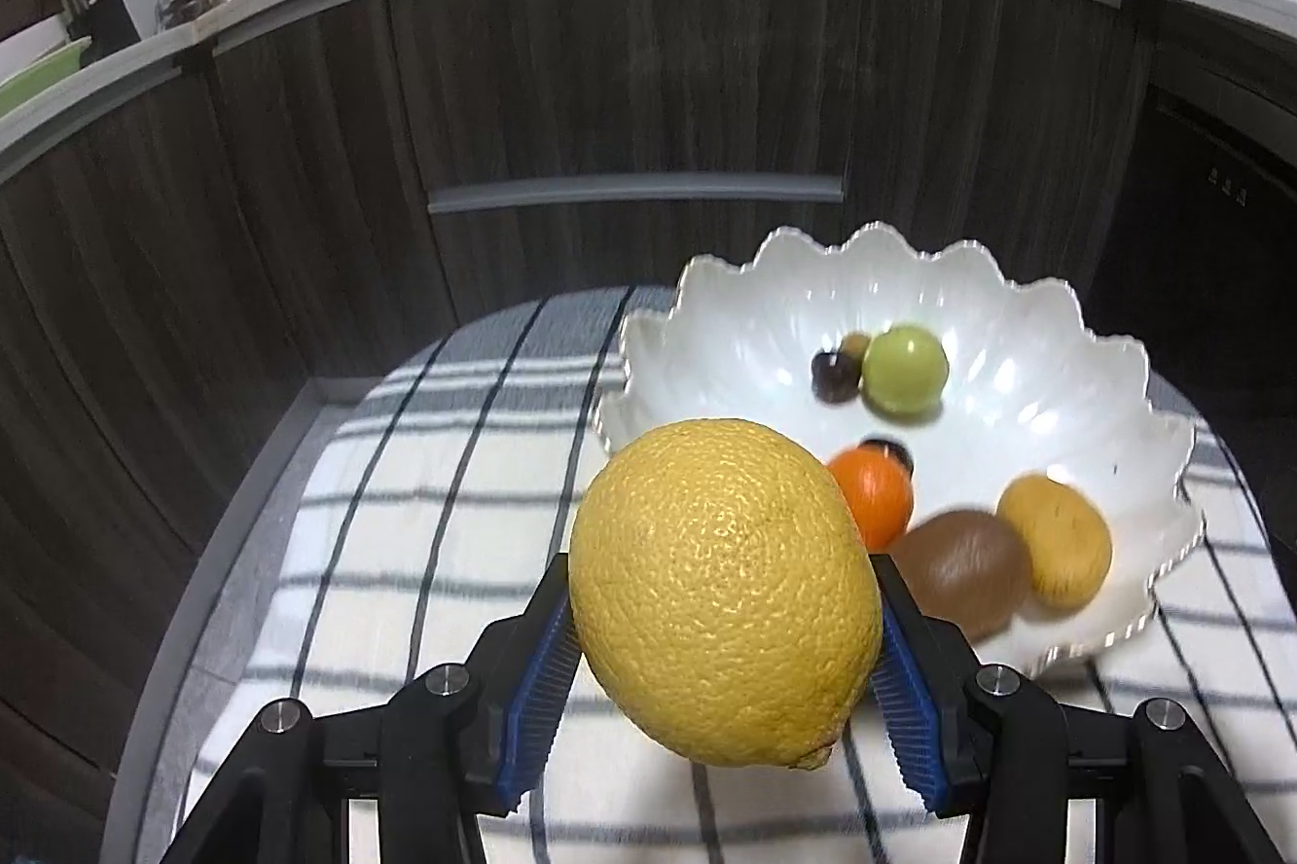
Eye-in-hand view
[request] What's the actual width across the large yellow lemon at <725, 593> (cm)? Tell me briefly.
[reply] Probably around 4.8 centimeters.
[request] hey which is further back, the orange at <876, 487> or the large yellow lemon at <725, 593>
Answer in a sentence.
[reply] The orange is the more distant one.
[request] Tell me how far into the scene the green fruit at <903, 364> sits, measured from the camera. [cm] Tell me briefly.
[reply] Estimated at 30.3 centimeters.
